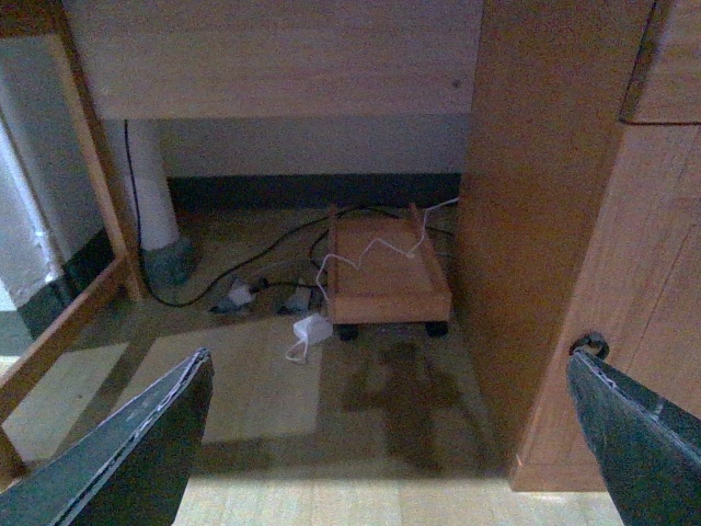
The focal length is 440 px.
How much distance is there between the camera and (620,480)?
8.4 centimetres

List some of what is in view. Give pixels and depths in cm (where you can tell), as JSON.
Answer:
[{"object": "white adapter", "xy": [312, 330], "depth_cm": 90.9}, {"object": "ring handle", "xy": [588, 344]}, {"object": "wheeled wooden stand", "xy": [386, 279]}]

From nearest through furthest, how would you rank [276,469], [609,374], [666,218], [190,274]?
[609,374] < [666,218] < [276,469] < [190,274]

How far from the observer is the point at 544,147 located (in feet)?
1.672

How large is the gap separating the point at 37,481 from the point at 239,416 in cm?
74.7

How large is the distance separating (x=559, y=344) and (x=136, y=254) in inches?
35.27

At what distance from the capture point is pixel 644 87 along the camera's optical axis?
0.350 m

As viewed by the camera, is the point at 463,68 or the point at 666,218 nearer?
the point at 666,218

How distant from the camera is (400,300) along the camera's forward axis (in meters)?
0.881

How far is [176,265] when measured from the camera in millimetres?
1076

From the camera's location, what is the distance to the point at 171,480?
0.269 ft

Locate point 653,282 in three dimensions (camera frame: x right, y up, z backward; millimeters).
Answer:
(310, -14, -442)

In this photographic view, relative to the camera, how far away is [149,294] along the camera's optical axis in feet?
3.446

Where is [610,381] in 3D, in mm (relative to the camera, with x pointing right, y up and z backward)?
(52, -23, -87)

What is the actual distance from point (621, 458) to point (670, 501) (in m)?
0.011

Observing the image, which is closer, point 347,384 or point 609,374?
point 609,374

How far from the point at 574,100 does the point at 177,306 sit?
34.97 inches

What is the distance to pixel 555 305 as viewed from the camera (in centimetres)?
48.3
